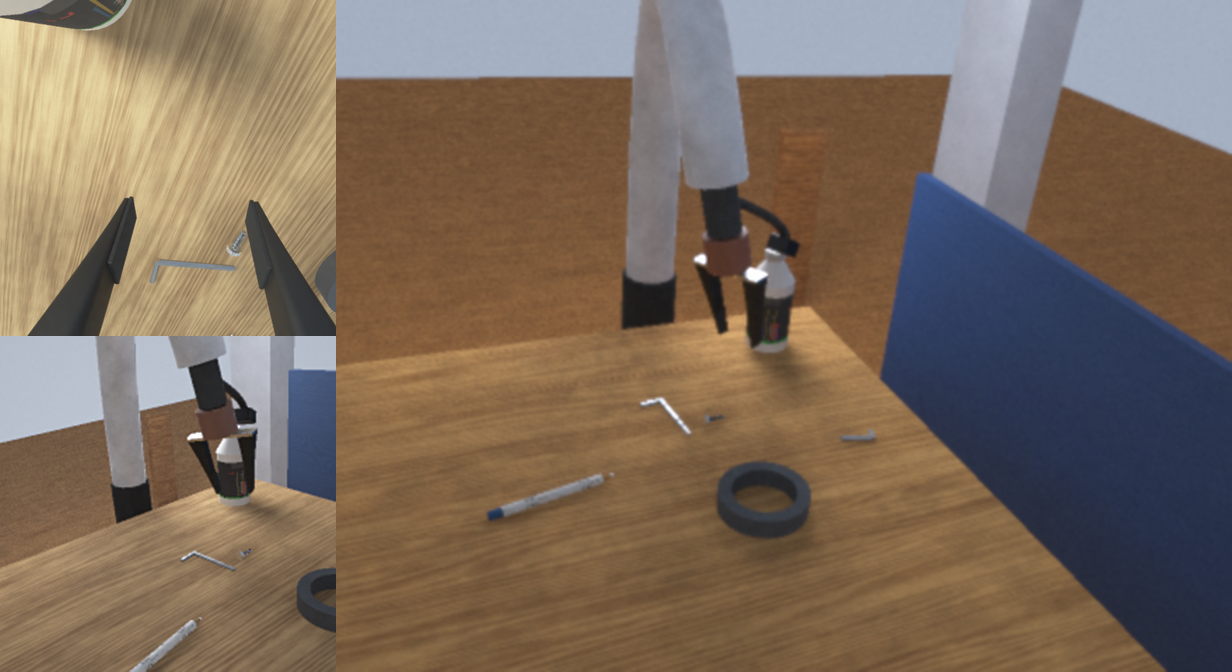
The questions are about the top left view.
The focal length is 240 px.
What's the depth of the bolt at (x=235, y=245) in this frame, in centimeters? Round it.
23 cm
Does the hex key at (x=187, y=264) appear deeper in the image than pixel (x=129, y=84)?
yep
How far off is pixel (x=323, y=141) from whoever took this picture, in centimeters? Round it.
19 cm
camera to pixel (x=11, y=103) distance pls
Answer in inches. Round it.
7 in
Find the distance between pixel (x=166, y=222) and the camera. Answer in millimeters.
219 mm
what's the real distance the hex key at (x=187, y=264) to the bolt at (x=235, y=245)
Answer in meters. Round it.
0.05 m
